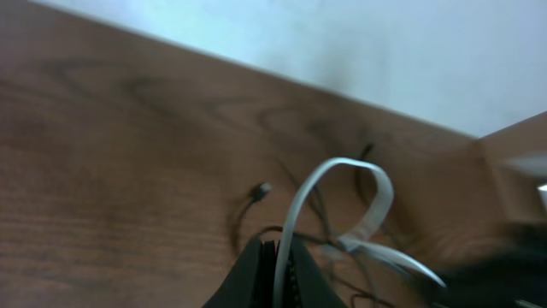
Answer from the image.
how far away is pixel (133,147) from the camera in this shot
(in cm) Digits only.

35.7

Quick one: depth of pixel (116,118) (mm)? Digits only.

360

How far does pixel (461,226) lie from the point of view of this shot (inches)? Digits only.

26.1

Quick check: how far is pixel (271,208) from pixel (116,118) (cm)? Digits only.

24.7

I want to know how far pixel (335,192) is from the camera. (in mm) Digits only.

502

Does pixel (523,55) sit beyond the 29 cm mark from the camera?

yes

